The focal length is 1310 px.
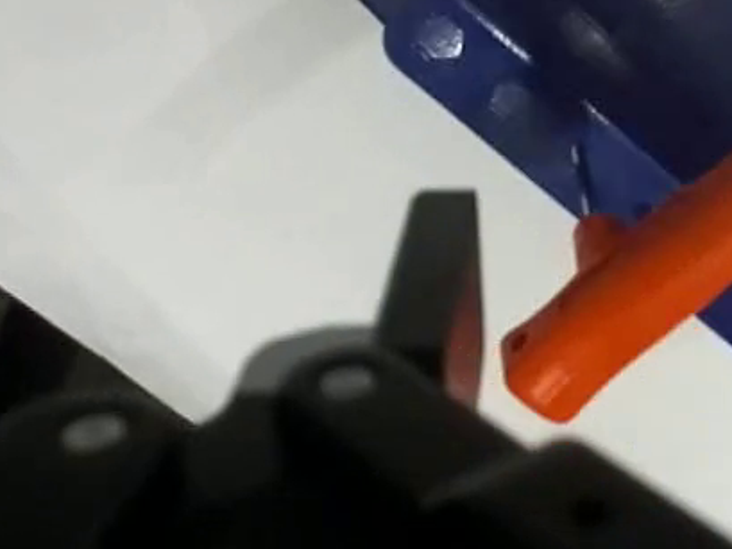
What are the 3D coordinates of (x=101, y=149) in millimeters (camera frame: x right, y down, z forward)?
(-73, -36, 397)

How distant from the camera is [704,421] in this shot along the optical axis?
431mm

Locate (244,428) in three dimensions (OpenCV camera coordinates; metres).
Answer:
(-0.010, 0.013, 0.117)

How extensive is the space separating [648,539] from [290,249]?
0.323 m

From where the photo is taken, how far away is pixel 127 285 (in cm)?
41.8

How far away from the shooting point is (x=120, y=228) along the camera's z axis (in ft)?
1.341

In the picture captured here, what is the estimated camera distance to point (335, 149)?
15.21 inches

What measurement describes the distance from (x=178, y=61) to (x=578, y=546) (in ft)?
1.024

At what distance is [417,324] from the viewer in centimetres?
12.6

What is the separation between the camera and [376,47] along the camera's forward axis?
0.368 m

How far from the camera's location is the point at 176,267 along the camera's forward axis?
41.3cm

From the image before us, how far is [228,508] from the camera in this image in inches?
4.33

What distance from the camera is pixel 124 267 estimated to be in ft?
1.362

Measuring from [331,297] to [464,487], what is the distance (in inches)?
12.52

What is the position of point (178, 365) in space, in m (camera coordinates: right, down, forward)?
(-0.056, 0.028, 0.430)

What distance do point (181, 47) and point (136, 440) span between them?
27.9 centimetres
